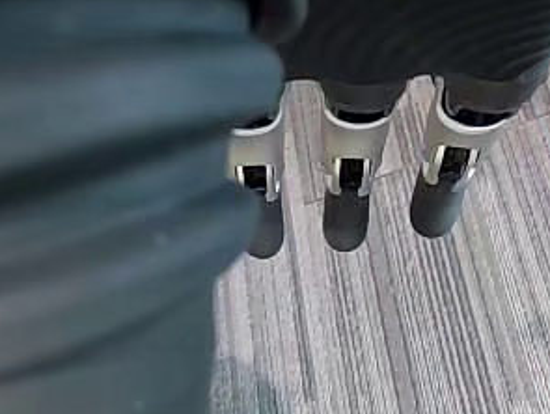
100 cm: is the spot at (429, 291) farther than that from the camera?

No

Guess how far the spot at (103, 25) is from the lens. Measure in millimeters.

Roughly 48 mm.

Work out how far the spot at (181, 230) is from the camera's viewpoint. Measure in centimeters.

Close to 5.8 cm.

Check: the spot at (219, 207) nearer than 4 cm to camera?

No

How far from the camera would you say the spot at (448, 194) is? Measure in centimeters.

Roughly 15.8 cm from the viewpoint.

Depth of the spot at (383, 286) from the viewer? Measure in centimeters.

63.0 cm.

